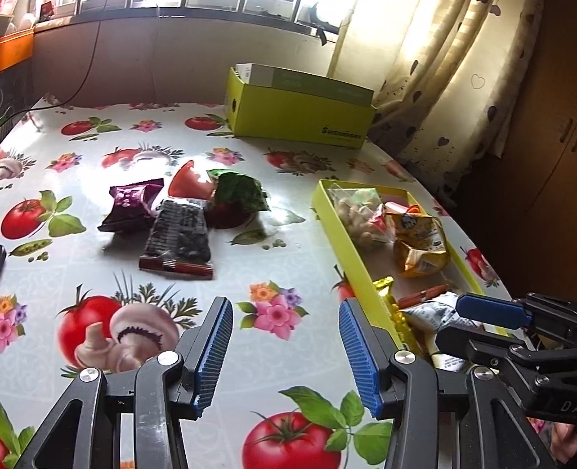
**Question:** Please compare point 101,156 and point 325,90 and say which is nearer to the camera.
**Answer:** Point 101,156.

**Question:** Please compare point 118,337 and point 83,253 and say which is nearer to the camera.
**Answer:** Point 118,337.

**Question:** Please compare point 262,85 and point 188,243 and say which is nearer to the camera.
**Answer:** Point 188,243.

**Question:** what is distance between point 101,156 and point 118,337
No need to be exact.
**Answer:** Best guess: 283 mm.

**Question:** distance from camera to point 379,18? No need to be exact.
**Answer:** Looks like 481 mm.

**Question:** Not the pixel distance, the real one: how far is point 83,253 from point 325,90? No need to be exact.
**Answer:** Roughly 437 mm.

